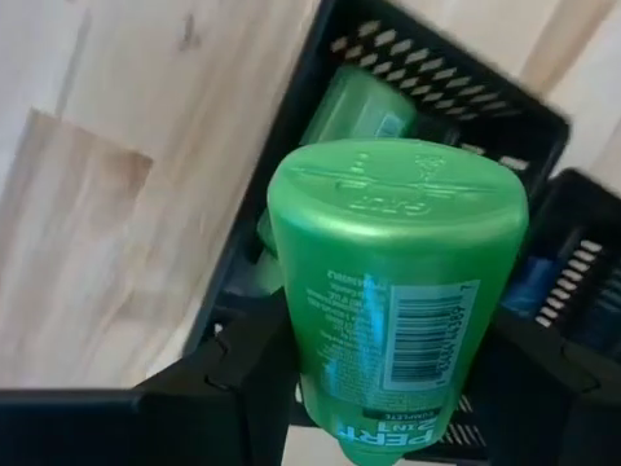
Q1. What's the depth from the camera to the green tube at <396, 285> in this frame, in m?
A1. 0.063 m

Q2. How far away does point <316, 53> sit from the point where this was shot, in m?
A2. 0.129 m

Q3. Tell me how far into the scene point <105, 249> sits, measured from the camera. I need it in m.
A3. 0.178 m

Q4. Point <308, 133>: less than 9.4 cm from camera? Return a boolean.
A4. False

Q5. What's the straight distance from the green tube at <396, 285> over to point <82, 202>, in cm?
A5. 14.9 cm

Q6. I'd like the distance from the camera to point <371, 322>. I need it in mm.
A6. 69 mm

